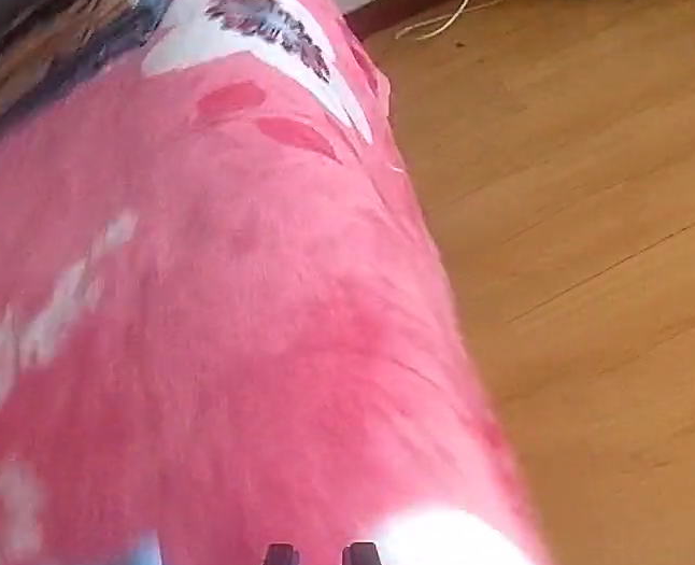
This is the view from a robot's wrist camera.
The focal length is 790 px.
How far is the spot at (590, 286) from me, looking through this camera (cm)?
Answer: Approximately 96 centimetres
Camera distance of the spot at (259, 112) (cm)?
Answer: Approximately 50 centimetres
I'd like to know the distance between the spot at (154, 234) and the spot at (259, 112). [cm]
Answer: Approximately 12 centimetres
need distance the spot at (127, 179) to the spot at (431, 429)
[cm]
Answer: Approximately 28 centimetres
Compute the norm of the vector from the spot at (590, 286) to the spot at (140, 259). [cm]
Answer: Approximately 68 centimetres
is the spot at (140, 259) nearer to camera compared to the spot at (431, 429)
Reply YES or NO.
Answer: NO
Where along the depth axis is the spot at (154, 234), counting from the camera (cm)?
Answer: Approximately 43 centimetres
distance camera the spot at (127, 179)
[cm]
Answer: Approximately 49 centimetres
